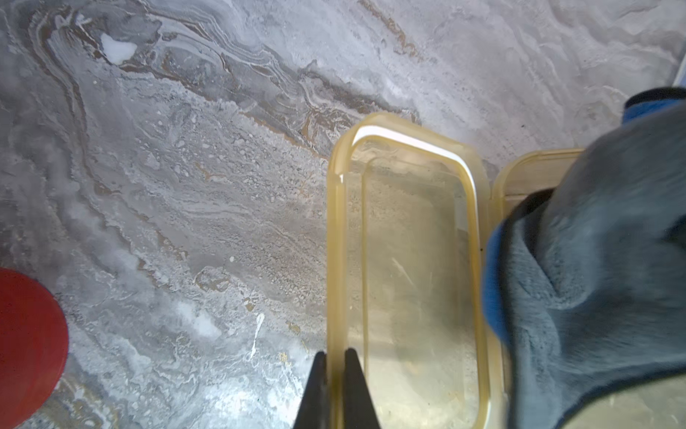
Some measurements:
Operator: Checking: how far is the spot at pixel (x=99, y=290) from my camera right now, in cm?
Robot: Depth: 15.3 cm.
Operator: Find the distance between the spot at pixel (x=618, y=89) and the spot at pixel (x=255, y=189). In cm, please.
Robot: ~38.4 cm
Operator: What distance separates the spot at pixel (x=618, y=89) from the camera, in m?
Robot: Its depth is about 0.271 m.
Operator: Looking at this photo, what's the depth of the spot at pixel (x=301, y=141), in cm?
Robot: 19.1 cm.
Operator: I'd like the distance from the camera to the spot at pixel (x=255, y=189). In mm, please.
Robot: 180 mm from the camera.
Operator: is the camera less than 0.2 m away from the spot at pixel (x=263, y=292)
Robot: Yes
